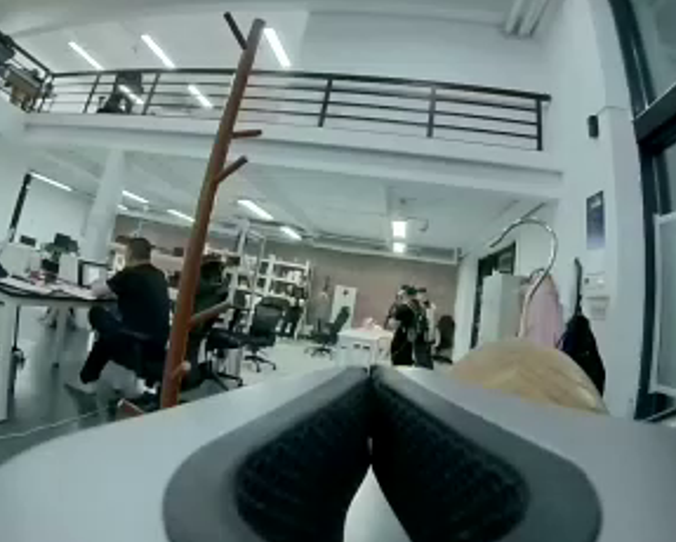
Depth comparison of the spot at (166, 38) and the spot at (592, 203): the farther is the spot at (166, 38).
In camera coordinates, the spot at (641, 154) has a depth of 2.46 metres.
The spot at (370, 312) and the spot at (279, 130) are 3.77 metres apart.
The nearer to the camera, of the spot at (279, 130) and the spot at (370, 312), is the spot at (279, 130).
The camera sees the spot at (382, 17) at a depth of 4.33 metres.
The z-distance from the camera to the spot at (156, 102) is 4.66 metres.
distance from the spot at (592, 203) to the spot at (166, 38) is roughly 6.49 metres
